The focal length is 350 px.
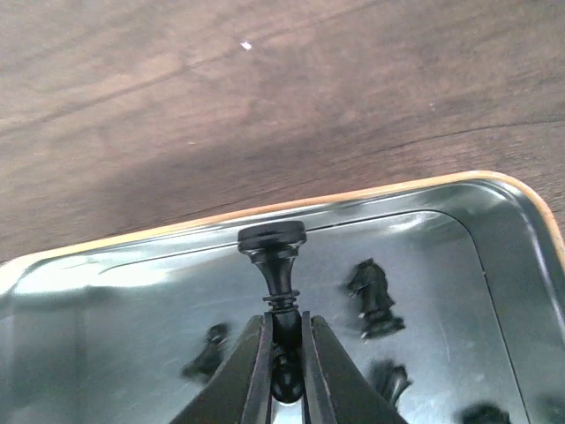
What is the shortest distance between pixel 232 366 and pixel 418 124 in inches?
5.78

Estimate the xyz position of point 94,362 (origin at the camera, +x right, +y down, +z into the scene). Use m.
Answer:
(-0.085, 0.069, 0.155)

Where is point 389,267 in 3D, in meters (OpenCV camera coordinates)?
(0.047, 0.024, 0.150)

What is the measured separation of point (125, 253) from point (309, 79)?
0.126 metres

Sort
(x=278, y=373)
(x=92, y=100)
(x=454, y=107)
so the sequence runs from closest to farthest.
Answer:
(x=278, y=373), (x=454, y=107), (x=92, y=100)

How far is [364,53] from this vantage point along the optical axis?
17.9 centimetres

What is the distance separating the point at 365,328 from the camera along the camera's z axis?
145mm

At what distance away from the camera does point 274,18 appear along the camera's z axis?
7.50 inches

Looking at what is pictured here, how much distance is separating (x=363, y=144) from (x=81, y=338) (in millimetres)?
161

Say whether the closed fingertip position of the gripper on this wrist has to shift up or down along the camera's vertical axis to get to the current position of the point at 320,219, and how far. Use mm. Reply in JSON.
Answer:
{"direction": "up", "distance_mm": 31}

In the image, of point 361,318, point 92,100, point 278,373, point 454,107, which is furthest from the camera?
point 92,100

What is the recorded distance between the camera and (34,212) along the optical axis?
7.07 inches

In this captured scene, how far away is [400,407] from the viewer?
138mm

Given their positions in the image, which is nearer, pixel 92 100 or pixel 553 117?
pixel 553 117

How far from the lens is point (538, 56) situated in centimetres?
16.8

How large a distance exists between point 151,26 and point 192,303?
160 mm

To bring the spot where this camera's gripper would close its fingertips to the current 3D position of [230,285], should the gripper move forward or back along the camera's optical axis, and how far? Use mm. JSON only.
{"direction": "forward", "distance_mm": 61}

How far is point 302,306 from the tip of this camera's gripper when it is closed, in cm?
5.6

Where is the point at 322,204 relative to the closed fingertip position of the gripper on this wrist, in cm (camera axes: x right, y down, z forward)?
(1.6, -3.8, 4.9)

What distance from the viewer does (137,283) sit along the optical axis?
0.529 ft

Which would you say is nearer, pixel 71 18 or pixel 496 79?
pixel 496 79

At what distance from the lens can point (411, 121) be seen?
168 millimetres

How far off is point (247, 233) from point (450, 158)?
118 millimetres

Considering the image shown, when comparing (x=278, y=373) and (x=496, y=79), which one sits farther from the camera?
(x=496, y=79)

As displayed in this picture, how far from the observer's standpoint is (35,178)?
7.25 inches

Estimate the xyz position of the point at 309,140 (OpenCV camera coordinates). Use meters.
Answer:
(0.014, -0.035, 0.172)

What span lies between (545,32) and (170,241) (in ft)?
0.687
